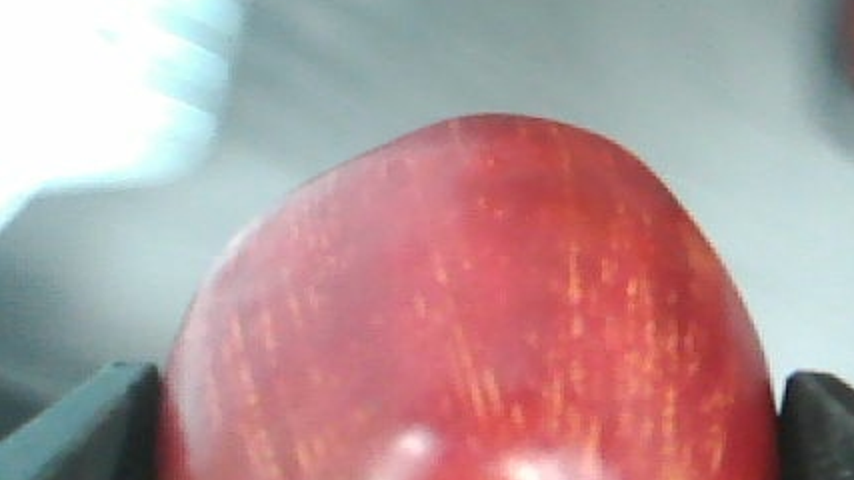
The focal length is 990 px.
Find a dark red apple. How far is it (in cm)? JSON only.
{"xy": [467, 449], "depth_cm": 9.0}
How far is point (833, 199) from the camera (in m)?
0.300
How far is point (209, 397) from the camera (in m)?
0.101
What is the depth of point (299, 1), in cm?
28.3
